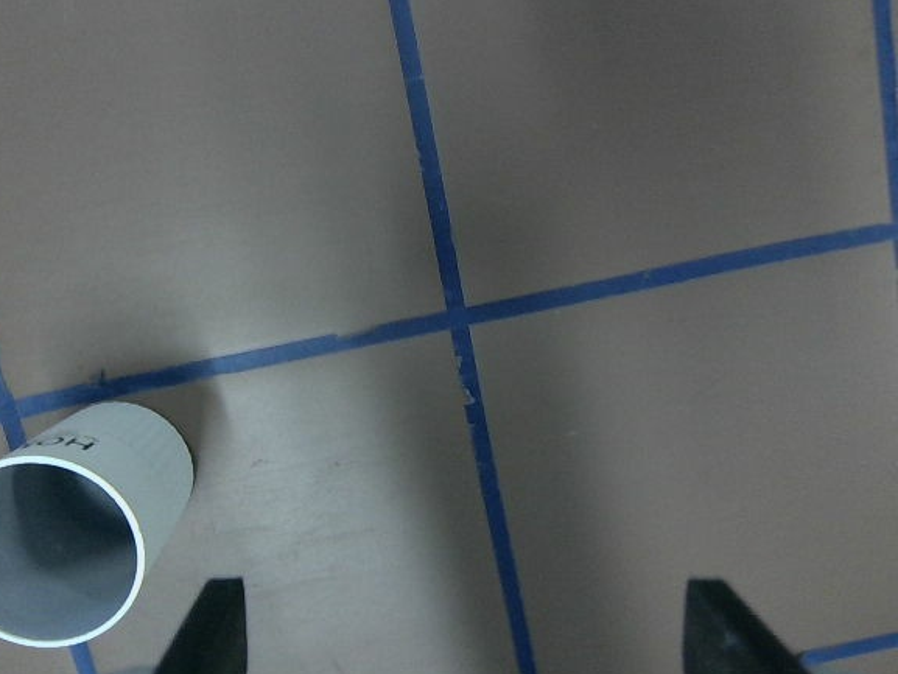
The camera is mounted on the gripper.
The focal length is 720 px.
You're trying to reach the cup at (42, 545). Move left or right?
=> Pretty sure it's left.
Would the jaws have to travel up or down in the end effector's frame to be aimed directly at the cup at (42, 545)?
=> Go down.
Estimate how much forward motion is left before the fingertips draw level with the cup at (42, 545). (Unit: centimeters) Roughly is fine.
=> It's 18 centimeters.
